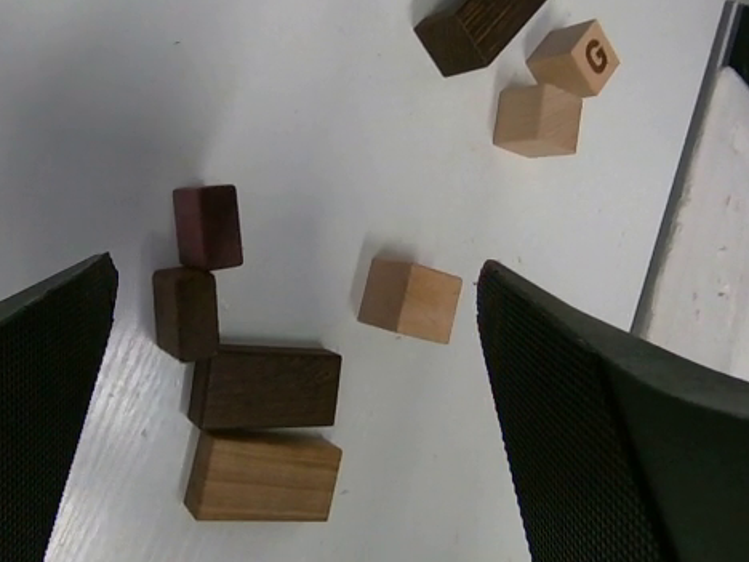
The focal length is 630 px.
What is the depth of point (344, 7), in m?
0.279
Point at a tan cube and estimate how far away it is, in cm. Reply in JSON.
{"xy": [573, 60], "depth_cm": 31.6}
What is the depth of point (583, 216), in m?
0.362
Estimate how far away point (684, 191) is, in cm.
41.4
